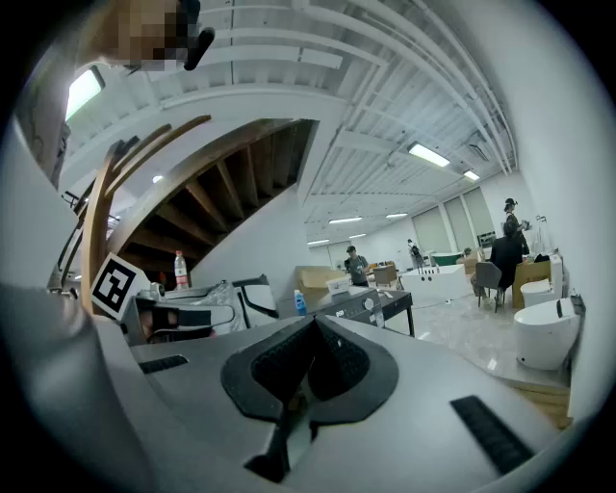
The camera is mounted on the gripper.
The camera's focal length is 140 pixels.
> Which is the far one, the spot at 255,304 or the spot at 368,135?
The spot at 368,135
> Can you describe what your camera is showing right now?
A fisheye view over a grey gripper shows a bright, white-walled indoor space with a wooden staircase on the left, a few people and tables in the background, and white toilets on the right.
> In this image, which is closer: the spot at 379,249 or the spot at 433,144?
The spot at 433,144
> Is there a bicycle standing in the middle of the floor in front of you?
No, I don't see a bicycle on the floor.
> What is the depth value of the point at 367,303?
0.77 m
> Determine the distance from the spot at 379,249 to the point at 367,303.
5.31 m
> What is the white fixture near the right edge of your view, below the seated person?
A white toilet
